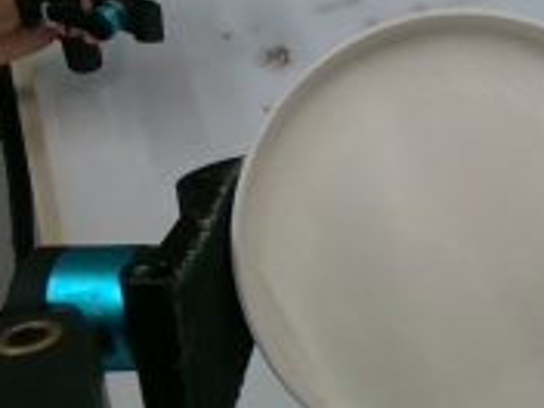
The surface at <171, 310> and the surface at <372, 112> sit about 0.042 m from each other.
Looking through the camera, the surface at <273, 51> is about 0.498 m away.
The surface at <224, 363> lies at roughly 0.095 m from the camera.
